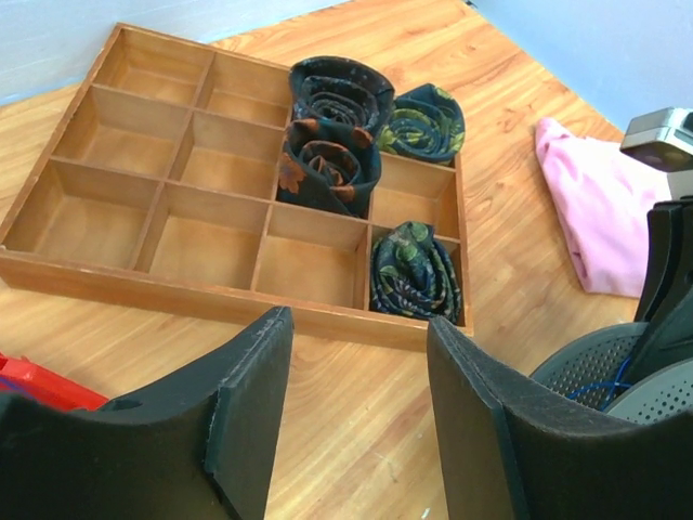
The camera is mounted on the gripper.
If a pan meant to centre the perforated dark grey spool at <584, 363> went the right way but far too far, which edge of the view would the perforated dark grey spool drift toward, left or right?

left

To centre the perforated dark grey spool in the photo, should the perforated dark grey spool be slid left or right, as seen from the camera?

left

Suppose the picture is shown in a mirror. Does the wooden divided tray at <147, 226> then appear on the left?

no

